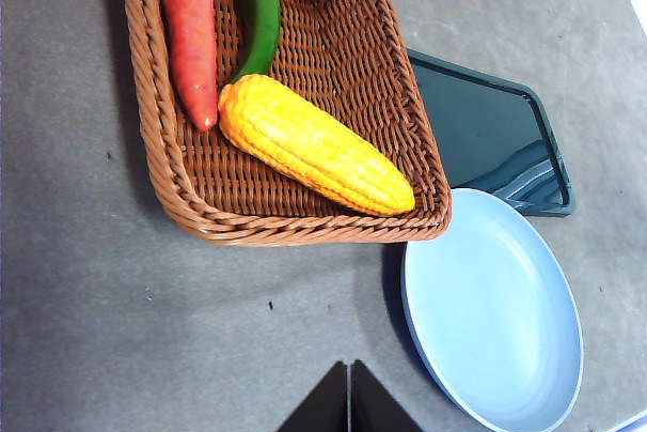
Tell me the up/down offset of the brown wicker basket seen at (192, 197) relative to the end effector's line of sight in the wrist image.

Up by 1.6 cm

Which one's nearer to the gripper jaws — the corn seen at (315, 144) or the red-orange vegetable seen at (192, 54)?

The corn

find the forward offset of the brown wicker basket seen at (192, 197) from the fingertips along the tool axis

12.3 cm

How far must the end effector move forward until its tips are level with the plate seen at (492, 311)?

26.7 cm

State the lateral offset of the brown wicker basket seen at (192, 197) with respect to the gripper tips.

Left by 7.6 cm

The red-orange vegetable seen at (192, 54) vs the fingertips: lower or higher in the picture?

Higher

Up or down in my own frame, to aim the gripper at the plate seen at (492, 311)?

Down

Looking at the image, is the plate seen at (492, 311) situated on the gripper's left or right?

Right

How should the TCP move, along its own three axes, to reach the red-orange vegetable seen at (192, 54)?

Left by 9.4 cm, up by 8.3 cm and forward by 20.6 cm

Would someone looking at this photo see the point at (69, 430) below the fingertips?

Yes

